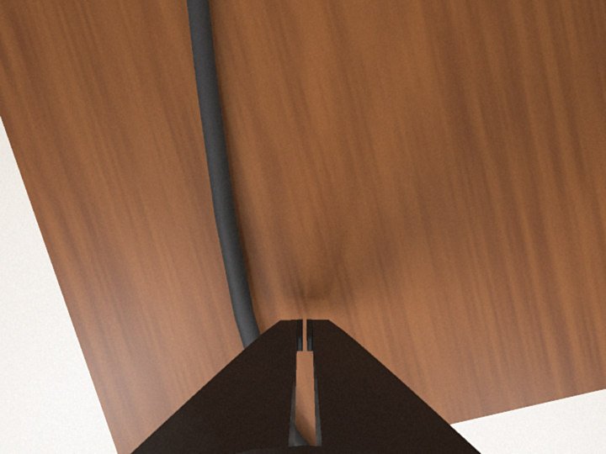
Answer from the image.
What depth does the camera see the spot at (426, 304) at? No need to be exact.

The spot at (426, 304) sits 0.15 m from the camera.

What distance is there between the spot at (320, 78) and the spot at (343, 295)? No need to be exact.

Taking depth into account, the spot at (320, 78) and the spot at (343, 295) are 0.07 m apart.

Estimate the distance between the camera and the spot at (343, 295). No need to be exact.

From the lens, the spot at (343, 295) is about 0.15 m away.

How far apart, point to point, are the spot at (458, 65) and the spot at (140, 337)? No need to be exact.

The estimated distance from the spot at (140, 337) to the spot at (458, 65) is 0.14 m.

